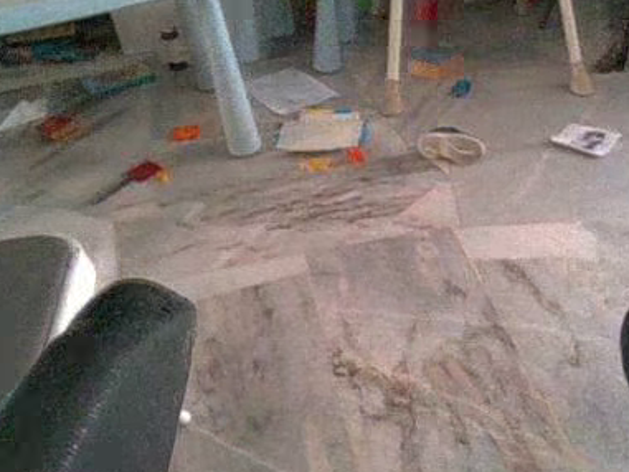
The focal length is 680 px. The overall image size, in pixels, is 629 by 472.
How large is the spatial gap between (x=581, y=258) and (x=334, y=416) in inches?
22.63

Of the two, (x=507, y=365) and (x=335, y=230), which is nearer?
(x=507, y=365)

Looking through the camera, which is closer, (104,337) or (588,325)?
(104,337)

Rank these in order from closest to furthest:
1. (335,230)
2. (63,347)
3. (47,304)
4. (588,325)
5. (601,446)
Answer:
(63,347) → (47,304) → (601,446) → (588,325) → (335,230)

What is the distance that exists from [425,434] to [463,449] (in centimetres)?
6.0

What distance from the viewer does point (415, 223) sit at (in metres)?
1.384

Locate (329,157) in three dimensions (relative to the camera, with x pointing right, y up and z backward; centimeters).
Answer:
(3.8, 18.3, -162.4)

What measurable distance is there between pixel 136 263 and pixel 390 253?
51.2 cm

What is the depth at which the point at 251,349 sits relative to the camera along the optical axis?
1158mm

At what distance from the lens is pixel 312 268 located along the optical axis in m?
1.310

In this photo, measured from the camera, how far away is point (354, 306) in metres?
1.210

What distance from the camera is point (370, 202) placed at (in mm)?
1462

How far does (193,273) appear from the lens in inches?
52.73

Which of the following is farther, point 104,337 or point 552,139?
point 552,139

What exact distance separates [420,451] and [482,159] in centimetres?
81.1

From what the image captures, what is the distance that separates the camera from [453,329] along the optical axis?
1.135 m

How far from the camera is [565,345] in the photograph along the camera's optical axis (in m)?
1.073

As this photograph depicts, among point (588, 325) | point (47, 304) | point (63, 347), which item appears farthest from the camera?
point (588, 325)

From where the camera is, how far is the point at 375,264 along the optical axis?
1292 mm

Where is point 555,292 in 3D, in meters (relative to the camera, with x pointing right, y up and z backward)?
(0.433, -0.103, -1.175)

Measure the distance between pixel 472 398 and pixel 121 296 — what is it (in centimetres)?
99.3

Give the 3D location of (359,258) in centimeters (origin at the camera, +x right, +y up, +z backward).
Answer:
(8.9, -4.6, -131.6)

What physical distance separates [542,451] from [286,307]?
1.687 ft
